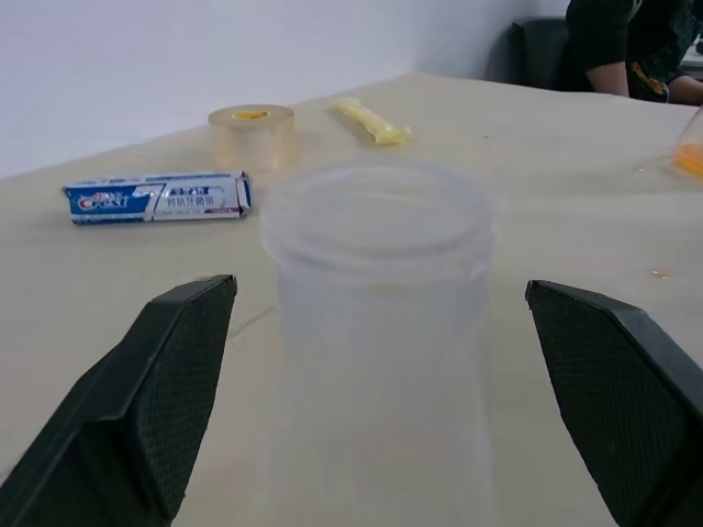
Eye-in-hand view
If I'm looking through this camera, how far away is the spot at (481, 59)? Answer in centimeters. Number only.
100.8

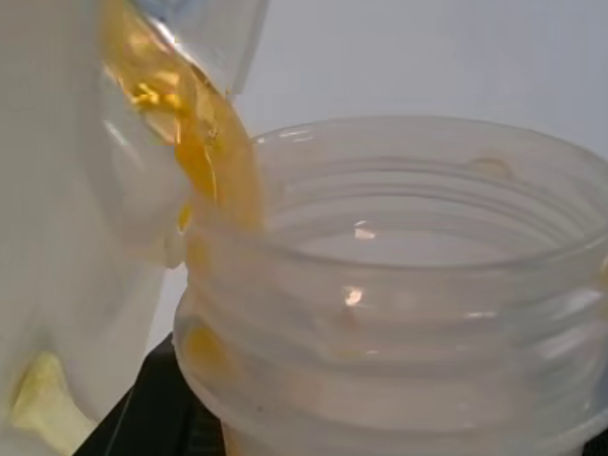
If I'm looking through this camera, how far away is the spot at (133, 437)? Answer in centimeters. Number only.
6.5

